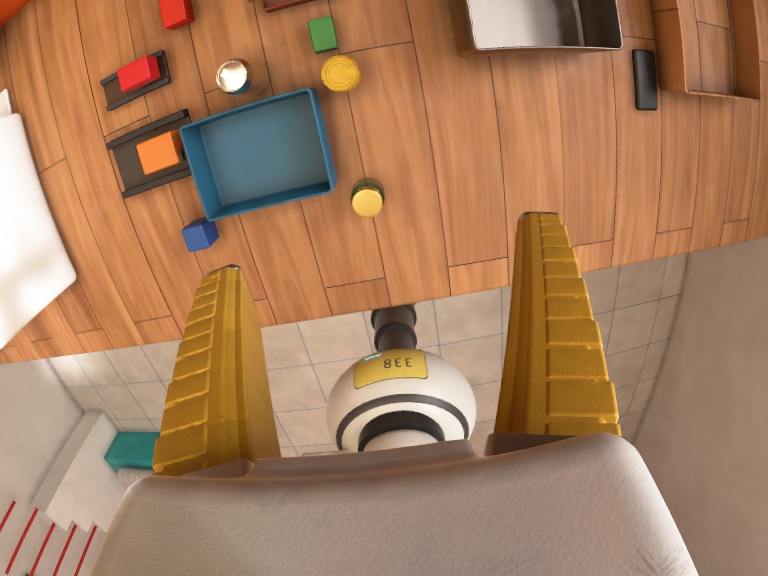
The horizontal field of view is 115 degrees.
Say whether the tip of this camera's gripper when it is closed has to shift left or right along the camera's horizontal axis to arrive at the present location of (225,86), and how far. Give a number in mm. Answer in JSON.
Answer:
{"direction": "left", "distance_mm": 238}

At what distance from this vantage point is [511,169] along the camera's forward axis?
68.0 centimetres

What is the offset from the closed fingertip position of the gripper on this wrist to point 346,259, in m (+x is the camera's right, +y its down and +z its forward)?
(-0.074, -0.047, 0.597)

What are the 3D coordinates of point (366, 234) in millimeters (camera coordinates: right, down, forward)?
(-34, -104, 740)

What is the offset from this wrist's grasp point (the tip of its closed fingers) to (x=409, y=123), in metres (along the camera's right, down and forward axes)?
(0.047, -0.282, 0.470)

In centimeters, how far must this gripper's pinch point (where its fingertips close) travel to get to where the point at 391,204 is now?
56.4

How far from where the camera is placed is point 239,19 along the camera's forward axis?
0.53m

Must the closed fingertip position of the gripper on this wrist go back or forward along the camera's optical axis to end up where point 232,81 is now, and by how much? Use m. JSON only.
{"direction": "forward", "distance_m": 0.319}

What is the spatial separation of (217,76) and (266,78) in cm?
10.7

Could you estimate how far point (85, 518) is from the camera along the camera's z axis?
1810 millimetres

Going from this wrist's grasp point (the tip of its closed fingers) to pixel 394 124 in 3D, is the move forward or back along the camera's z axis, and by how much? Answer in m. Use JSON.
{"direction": "forward", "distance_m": 0.471}

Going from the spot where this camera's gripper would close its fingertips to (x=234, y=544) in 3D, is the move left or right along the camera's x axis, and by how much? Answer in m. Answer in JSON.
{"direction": "left", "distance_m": 0.018}

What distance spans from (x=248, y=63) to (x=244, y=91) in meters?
0.04

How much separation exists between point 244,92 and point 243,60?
2.08 inches

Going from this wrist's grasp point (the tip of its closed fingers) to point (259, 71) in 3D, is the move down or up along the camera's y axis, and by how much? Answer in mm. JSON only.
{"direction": "up", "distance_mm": 338}

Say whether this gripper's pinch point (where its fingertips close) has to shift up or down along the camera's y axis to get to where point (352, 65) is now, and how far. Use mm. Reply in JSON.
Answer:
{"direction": "up", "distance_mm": 327}

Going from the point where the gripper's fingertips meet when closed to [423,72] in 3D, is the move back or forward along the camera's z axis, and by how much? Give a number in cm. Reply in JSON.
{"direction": "forward", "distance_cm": 42.5}

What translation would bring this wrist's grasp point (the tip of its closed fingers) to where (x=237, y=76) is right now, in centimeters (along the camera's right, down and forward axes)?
(-21.8, -30.6, 31.7)

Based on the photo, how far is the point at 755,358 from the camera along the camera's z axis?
1289mm

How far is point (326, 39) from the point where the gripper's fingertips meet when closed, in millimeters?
551
